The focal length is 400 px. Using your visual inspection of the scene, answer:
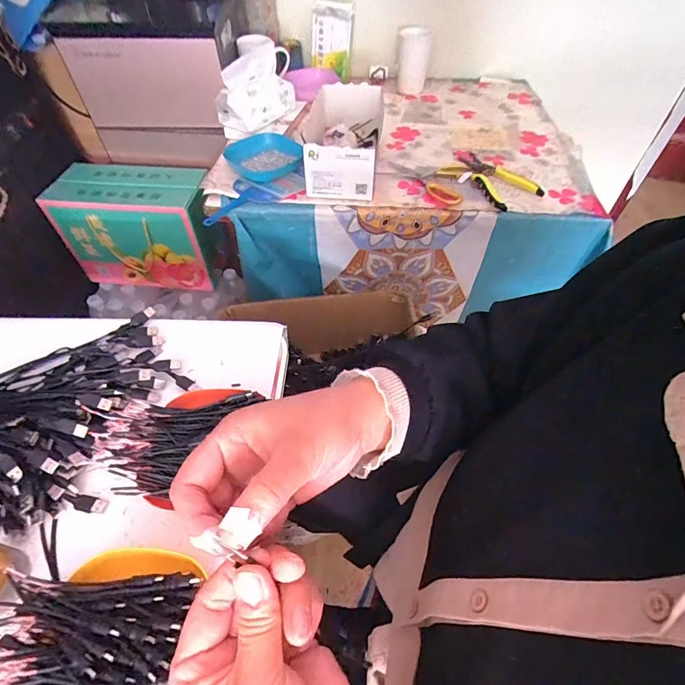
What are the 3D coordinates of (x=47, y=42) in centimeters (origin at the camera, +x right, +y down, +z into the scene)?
(-56.8, -57.7, 76.4)

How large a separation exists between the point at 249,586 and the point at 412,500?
318 millimetres

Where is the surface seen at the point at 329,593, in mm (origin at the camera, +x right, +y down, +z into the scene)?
(-27, 508, 802)

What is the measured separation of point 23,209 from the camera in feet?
2.712

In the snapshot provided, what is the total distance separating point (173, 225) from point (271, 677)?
837mm

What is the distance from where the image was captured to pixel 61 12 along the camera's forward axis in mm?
834

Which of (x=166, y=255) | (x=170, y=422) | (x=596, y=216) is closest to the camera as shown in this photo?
(x=170, y=422)

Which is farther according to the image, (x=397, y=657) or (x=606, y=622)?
(x=397, y=657)

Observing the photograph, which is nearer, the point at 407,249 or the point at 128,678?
the point at 128,678

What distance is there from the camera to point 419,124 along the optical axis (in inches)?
34.83

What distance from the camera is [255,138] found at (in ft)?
2.482

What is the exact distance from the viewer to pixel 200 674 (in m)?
0.190

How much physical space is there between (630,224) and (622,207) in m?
0.074

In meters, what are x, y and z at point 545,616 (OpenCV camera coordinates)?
(0.103, 0.140, 0.203)

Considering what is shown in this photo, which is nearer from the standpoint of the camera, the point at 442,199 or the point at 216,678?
the point at 216,678

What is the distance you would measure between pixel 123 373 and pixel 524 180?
0.733 meters

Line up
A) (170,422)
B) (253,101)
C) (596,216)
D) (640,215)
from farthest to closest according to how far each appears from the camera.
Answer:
(640,215) → (253,101) → (596,216) → (170,422)

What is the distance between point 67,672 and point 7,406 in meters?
0.284

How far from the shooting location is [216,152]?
87.1 centimetres

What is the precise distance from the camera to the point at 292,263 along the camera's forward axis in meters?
0.806

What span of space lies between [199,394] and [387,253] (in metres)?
0.461

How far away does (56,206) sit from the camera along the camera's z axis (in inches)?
32.23

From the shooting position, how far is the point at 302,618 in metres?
0.197
